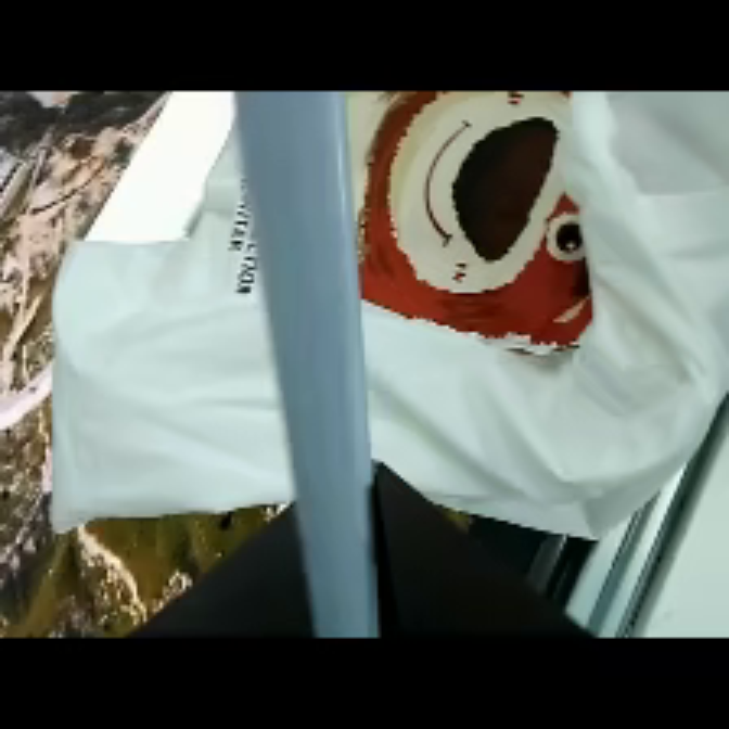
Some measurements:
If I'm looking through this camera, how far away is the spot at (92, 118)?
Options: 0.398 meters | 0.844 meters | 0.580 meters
0.580 meters
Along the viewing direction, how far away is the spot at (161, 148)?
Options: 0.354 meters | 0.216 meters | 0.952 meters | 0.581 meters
0.581 meters
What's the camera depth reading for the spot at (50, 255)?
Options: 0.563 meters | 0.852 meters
0.563 meters
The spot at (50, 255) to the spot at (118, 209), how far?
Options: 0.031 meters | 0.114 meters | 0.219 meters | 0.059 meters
0.059 meters
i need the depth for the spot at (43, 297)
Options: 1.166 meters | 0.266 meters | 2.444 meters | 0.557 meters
0.557 meters
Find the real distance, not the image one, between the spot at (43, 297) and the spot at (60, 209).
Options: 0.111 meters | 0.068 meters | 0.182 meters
0.068 meters
